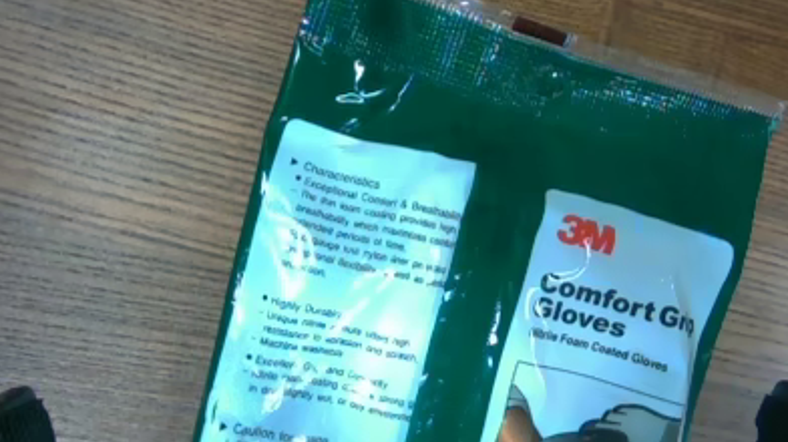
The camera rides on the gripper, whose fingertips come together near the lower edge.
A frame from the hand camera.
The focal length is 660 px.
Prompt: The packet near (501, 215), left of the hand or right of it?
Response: Right.

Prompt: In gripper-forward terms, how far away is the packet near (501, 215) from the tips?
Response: ~0.081 meters.

